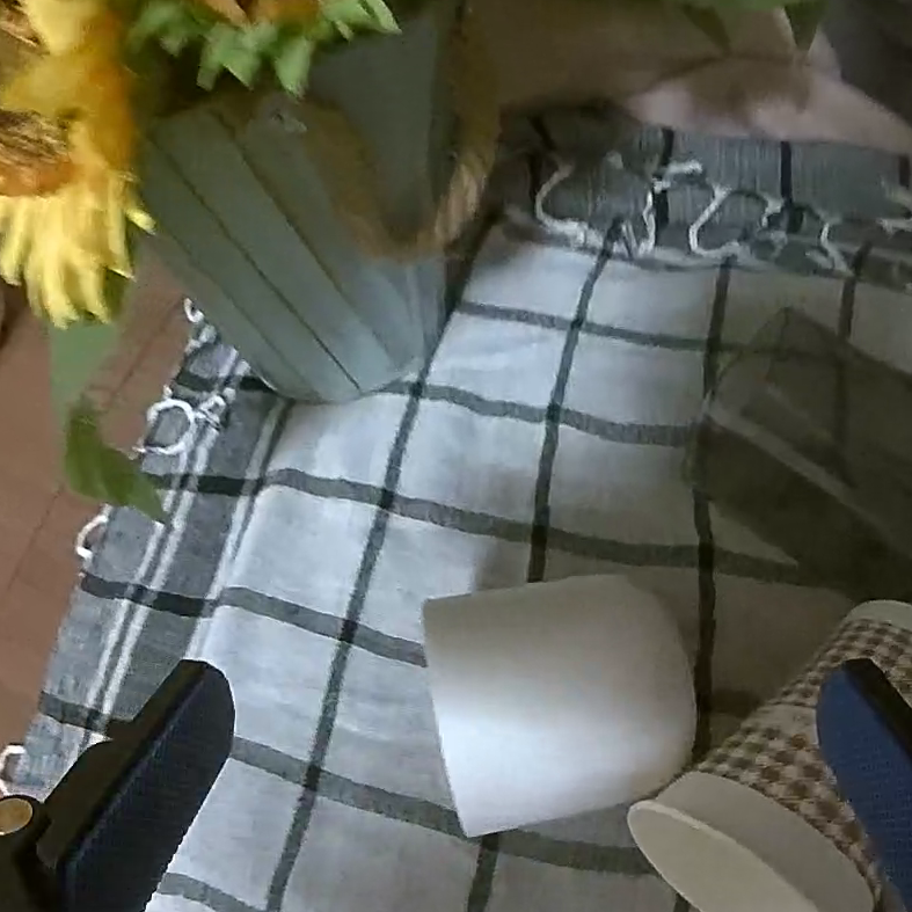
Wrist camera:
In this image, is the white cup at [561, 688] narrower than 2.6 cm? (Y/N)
N
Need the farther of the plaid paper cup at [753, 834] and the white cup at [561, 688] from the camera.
white cup
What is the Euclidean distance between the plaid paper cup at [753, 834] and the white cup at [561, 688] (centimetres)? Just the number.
5.7
